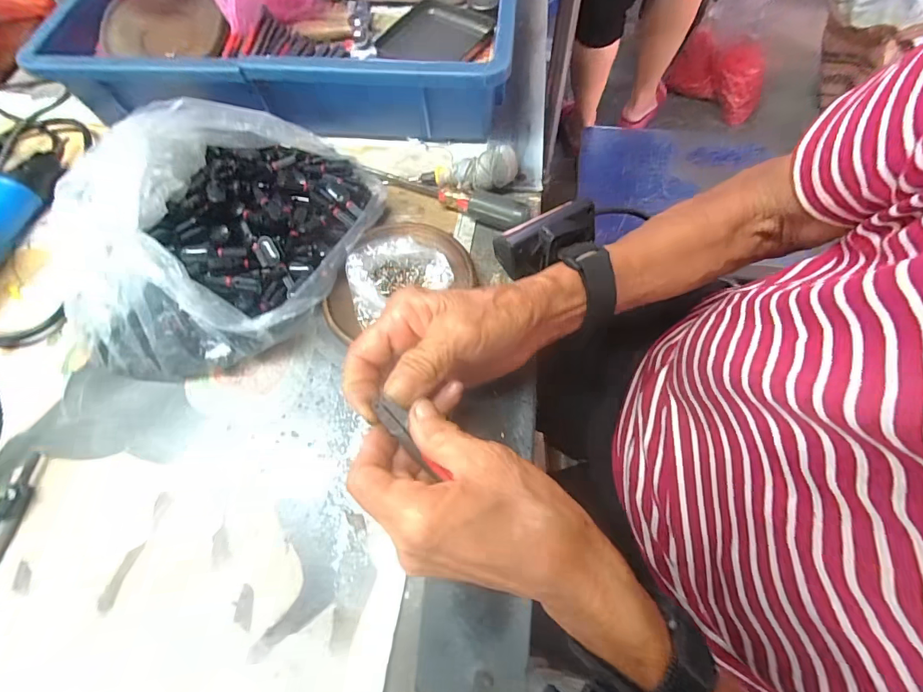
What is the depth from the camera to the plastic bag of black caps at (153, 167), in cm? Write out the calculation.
Edge pixels: (50, 209), (384, 209)
Real span across the view: about 24.9 cm
Apparent span = 384 - 50 = 334 px
Focal length: about 420 px
Distance from the camera = focal length * real span / apparent span = 420 * 24.9 / 334 = 31.3 cm
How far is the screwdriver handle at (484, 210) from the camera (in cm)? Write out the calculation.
Edge pixels: (437, 194), (530, 219)
Real span across the view: about 8.0 cm
Apparent span = sqrt((530 - 437)^2 + (219 - 194)^2) = 96 px
Distance from the camera = focal length * real span / apparent span = 420 * 8.0 / 96 = 35.0 cm
